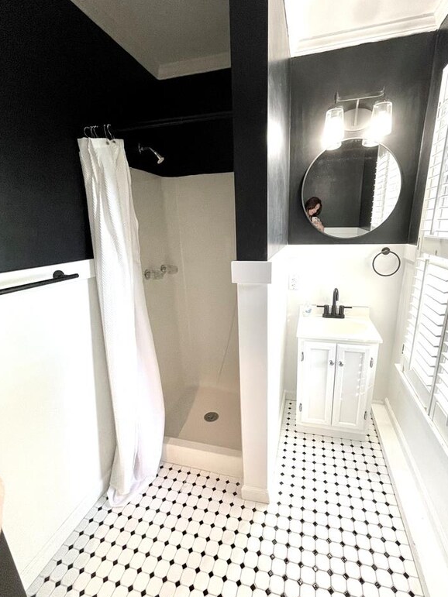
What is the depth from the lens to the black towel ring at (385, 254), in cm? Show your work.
Edge pixels: (395, 252), (376, 275)
Physical span across the view ≈ 20.6 cm
Apparent span = √((395 − 376)² + (275 − 252)²) = 30 px
Focal length ≈ 280 px
Depth = focal length × physical span / apparent span = 280 × 20.6 / 30 = 192.3 cm
